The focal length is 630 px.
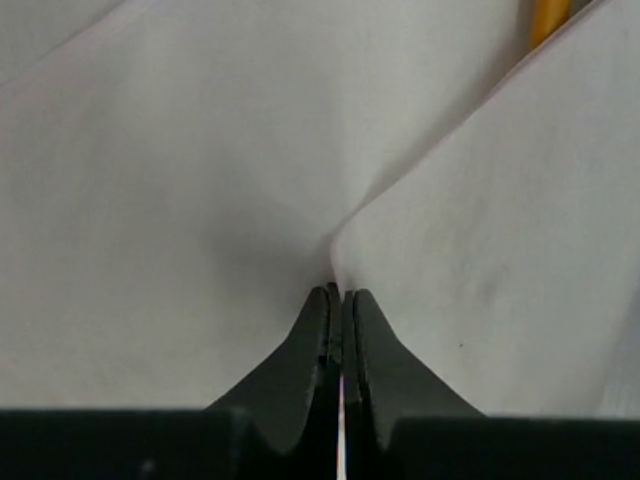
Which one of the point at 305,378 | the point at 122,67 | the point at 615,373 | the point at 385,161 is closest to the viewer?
the point at 305,378

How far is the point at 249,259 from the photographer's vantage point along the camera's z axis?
14.5 centimetres

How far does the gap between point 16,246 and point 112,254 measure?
0.061ft

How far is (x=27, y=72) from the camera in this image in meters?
0.120

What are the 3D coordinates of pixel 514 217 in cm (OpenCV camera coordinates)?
(5.0, -0.6, 15.7)

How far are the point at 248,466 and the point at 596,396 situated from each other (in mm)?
181

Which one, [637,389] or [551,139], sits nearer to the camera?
[551,139]

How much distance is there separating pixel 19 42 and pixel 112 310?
0.058 meters

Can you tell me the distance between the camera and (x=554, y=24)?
0.138 meters

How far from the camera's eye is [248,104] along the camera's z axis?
130 mm

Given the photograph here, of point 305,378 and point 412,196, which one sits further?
point 412,196

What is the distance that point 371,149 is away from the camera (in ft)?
0.463

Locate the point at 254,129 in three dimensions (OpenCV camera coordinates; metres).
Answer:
(-0.014, -0.023, 0.133)

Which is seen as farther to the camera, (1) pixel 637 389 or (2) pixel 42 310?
(1) pixel 637 389

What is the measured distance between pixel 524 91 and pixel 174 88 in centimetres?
7.9

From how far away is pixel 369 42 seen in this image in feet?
0.432

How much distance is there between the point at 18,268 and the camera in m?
0.132

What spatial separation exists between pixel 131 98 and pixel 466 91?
0.239 feet

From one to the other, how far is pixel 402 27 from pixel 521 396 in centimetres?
11.4

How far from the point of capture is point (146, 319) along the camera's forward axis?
0.144 m

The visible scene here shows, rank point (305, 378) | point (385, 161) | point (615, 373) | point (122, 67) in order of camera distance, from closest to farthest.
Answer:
1. point (305, 378)
2. point (122, 67)
3. point (385, 161)
4. point (615, 373)

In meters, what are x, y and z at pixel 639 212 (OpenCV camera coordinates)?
(0.088, -0.007, 0.167)

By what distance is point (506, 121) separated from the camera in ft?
0.481
